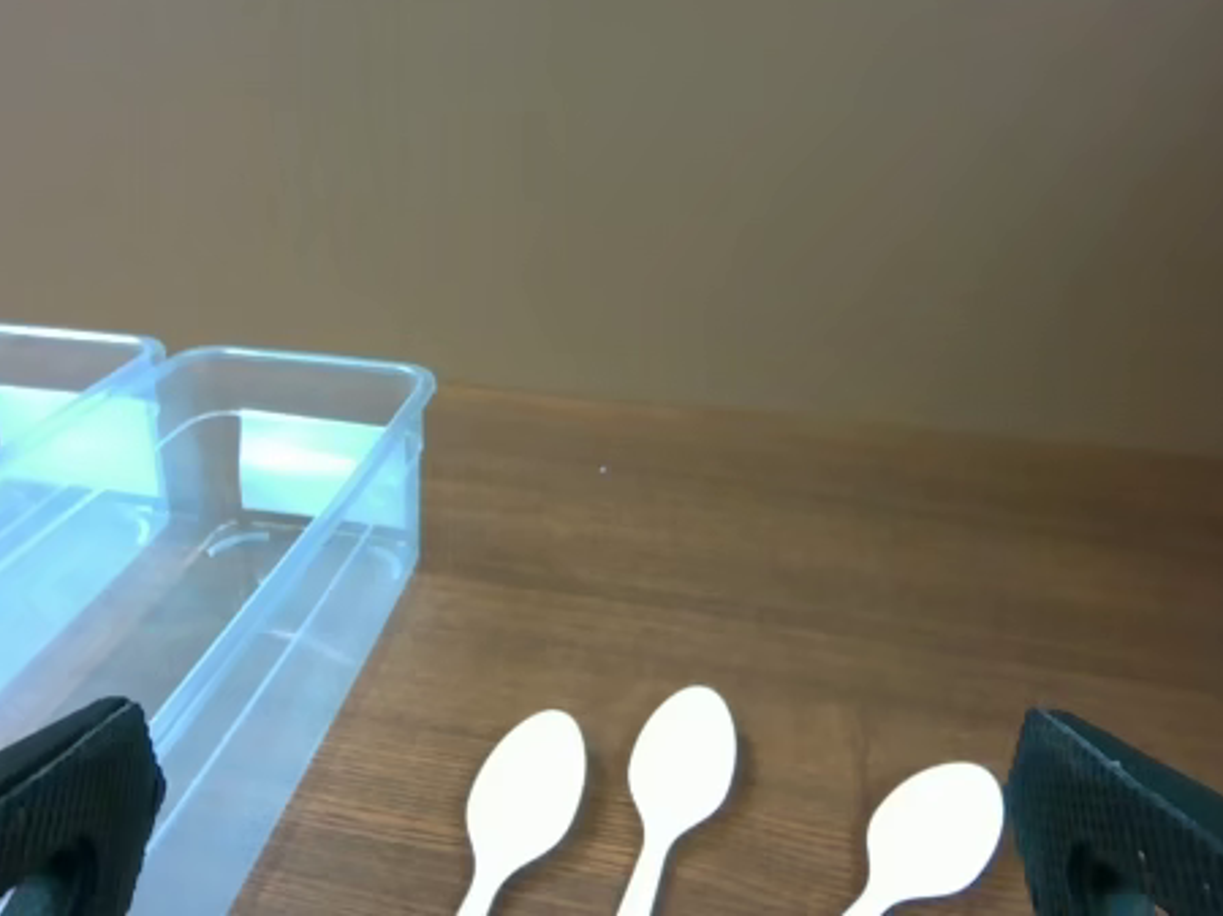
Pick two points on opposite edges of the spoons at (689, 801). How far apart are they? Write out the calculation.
Real size ≈ 3.2 cm
Opposite edges: (631, 798), (721, 804)
Size in pixels = sqrt((721 - 631)^2 + (804 - 798)^2) = 90 px
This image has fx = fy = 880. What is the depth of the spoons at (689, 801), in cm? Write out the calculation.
Depth = focal length * real size / size in pixels = 880 * 3.2 / 90 = 31.3 cm
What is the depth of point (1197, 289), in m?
0.545
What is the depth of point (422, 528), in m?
0.477
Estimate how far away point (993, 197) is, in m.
0.539
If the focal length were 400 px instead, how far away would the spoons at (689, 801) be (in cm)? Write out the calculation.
Depth = focal length * real size / size in pixels = 400 * 3.2 / 90 = 14.2 cm
